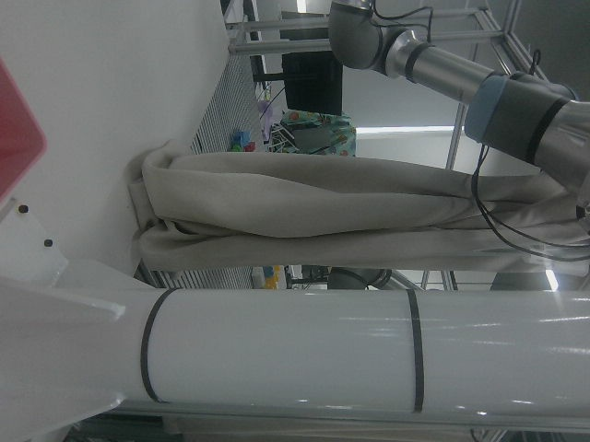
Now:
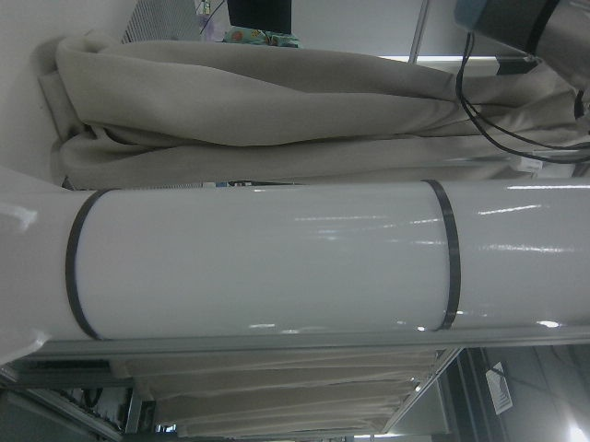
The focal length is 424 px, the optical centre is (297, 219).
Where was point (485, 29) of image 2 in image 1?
[490, 143]
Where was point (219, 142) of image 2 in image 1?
[263, 234]
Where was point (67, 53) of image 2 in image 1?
[151, 168]
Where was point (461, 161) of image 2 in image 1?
[476, 252]
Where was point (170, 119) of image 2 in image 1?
[224, 216]
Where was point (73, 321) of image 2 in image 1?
[143, 386]
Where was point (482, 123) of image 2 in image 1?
[493, 221]
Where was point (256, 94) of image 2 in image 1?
[294, 195]
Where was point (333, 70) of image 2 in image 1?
[360, 173]
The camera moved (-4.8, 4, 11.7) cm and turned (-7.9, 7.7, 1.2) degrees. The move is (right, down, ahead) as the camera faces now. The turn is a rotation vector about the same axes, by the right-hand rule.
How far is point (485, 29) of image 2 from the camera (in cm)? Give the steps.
In image 1: (490, 143)
Lens distortion: small
With the camera's turn undone = (490, 143) rotated by (7.9, -7.7, -1.2) degrees = (428, 83)
Shift in x = 428 − 485 = -57 px
Pixels from centre = 428 − 297 = 131 px
Depth = (focal length × move right − pixels from centre × move ahead) ÷ shift = (424 × (-4.8) − 131 × 11.7) ÷ (-57) = (-2035.2 − 1532.7) ÷ (-57) = -3567.9 ÷ (-57) = 62.6 cm
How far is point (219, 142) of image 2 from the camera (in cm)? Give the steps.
In image 1: (263, 234)
Lens distortion: small
With the camera's turn undone = (263, 234) rotated by (7.9, -7.7, -1.2) degrees = (204, 176)
Shift in y = 176 − 142 = 34 px
Pixels from centre = 176 − 219 = -43 px
Depth = (focal length × move down − pixels from centre × move ahead) ÷ shift = (424 × 4 − (-43) × 11.7) ÷ 34 = (1696 − (-503.1)) ÷ 34 = 2199.1 ÷ 34 = 64.7 cm
